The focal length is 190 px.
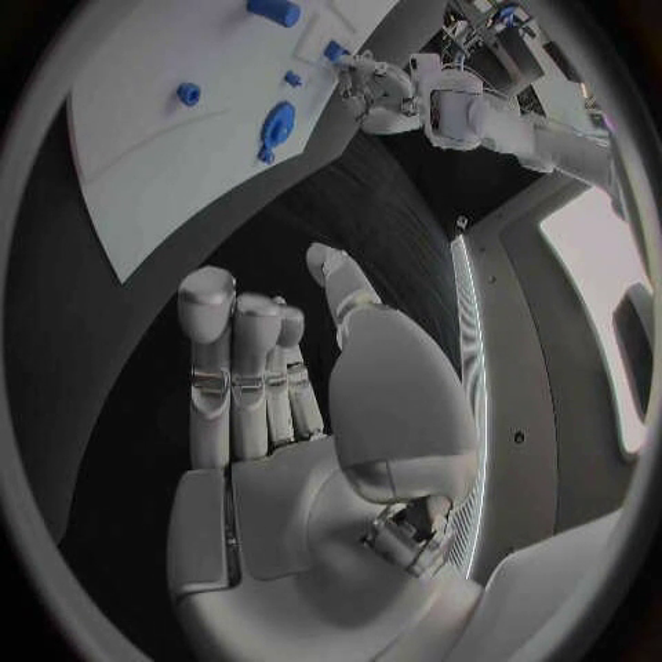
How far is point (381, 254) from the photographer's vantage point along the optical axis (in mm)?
1236

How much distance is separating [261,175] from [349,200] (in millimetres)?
1087

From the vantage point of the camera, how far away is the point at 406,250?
1448 millimetres

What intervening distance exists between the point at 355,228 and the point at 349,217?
0.075 m

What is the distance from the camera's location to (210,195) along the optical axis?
0.187 metres

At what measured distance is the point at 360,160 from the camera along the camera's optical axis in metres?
1.476

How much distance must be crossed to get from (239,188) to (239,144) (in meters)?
0.100

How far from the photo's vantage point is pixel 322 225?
1.021 m

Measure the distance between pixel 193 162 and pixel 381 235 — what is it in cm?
136.0

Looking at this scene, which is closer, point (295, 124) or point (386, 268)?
point (295, 124)

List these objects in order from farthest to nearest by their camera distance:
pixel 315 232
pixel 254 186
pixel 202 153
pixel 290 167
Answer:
pixel 315 232 > pixel 290 167 > pixel 254 186 > pixel 202 153

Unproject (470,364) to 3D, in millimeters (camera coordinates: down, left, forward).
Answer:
(281, -1409, 1507)

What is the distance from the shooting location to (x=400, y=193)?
5.637 ft

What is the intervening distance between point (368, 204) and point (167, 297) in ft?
4.745

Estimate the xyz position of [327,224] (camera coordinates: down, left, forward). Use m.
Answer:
(-0.501, 0.002, 1.044)

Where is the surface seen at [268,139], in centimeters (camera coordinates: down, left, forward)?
(-20.3, 8.0, 19.3)

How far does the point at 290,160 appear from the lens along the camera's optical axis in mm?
349

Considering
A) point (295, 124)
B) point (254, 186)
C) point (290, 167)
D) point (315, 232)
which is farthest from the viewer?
point (315, 232)

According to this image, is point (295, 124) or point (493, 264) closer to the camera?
point (295, 124)

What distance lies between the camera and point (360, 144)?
1599 millimetres

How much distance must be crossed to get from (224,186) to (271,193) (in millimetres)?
203

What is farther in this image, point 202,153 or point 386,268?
point 386,268

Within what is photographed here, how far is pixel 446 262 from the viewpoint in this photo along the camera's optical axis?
6.422ft
